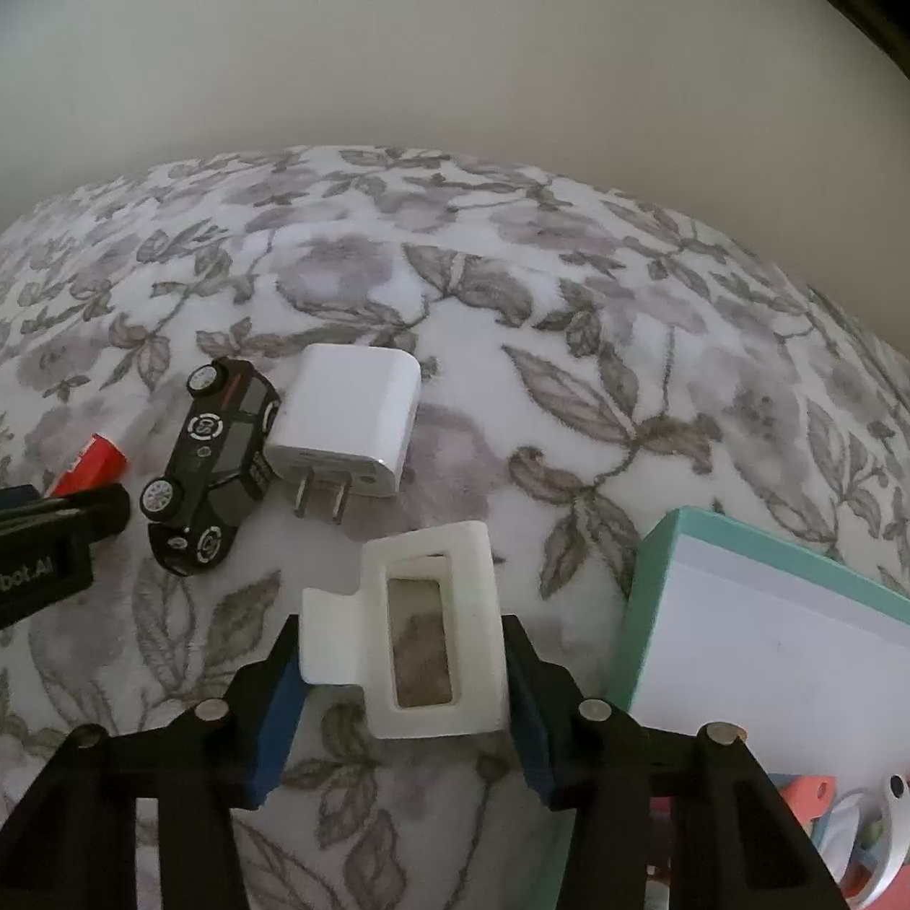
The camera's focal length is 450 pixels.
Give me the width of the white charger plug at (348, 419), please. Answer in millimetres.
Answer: roughly 41 millimetres
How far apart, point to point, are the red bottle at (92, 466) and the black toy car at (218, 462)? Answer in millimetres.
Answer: roughly 65 millimetres
